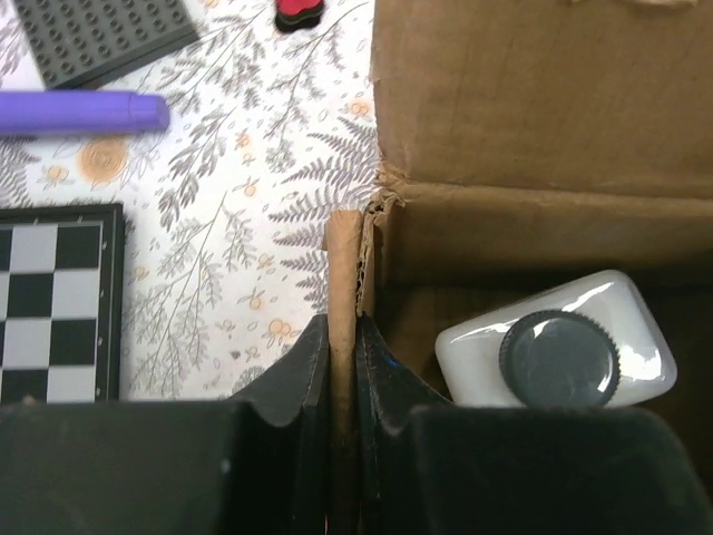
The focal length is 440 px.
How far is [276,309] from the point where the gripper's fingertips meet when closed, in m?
0.188

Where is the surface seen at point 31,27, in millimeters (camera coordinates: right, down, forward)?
(-253, -195, 346)

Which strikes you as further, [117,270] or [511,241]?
[117,270]

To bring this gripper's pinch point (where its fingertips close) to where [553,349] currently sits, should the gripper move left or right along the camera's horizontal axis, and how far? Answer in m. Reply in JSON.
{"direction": "right", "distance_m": 0.066}

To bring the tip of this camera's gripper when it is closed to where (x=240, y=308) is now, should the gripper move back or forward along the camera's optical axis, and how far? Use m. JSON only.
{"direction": "forward", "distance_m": 0.183}

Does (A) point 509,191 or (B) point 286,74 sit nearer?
(A) point 509,191

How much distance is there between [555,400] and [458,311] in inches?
4.96

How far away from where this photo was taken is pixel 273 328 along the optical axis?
329mm

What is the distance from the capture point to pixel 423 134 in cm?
10.2

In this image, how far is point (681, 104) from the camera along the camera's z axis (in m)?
0.087

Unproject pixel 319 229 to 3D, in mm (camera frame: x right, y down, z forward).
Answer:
(-22, -33, 335)

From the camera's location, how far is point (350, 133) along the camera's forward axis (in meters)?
0.343

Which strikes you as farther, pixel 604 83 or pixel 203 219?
pixel 203 219

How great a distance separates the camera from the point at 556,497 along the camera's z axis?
3.0 centimetres

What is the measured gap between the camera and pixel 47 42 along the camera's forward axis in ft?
1.134

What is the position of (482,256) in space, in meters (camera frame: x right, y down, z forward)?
(0.053, -0.006, 0.172)

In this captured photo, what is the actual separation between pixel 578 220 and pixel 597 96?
0.142 feet

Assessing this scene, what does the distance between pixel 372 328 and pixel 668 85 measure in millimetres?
88

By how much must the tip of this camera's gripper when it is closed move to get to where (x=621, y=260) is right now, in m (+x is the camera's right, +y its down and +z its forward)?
(0.102, -0.022, 0.011)

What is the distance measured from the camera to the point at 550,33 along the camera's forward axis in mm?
79

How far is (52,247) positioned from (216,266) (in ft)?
0.402

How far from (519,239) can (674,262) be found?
0.211ft

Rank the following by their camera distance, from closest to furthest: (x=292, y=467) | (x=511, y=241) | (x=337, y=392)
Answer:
(x=292, y=467)
(x=337, y=392)
(x=511, y=241)

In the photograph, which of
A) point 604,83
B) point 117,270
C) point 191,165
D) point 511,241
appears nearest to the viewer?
point 604,83

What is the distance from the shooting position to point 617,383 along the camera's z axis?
0.135 m

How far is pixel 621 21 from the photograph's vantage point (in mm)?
76

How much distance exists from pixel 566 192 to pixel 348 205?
0.233m
